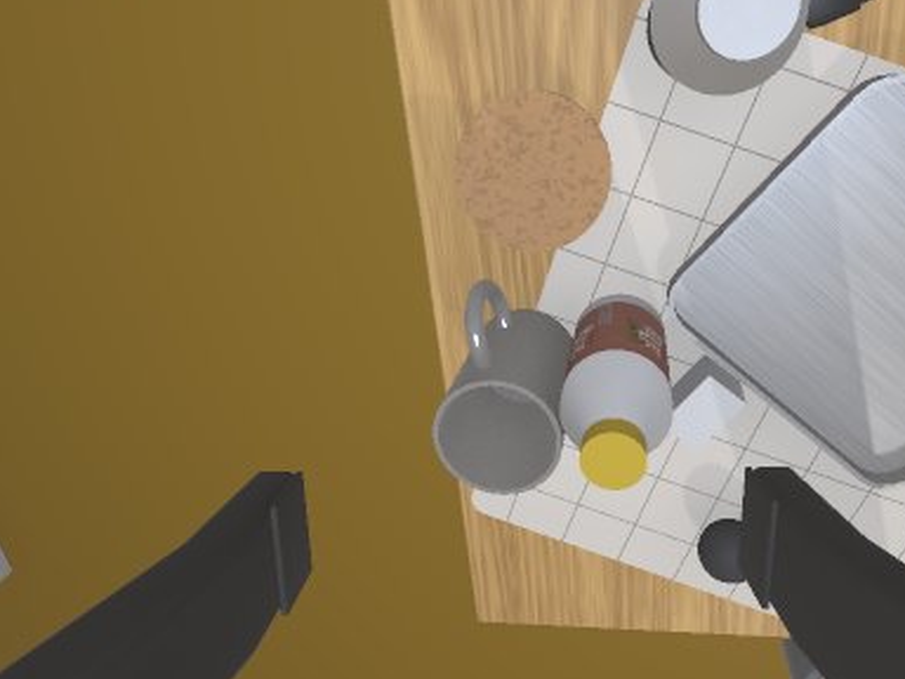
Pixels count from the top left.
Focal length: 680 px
lateral correction for the mug ... left
the ball left/right of gripper ... right
nearest to tool tip (the coaster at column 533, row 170 vs the bottle at column 616, row 390) ... the bottle
fingertip aim correction toward the bottle at column 729, row 12 ... right: 6.3cm, up: 11.9cm
Image vertical correction to aim the jaws at the ball ... down
lateral correction for the block ... right
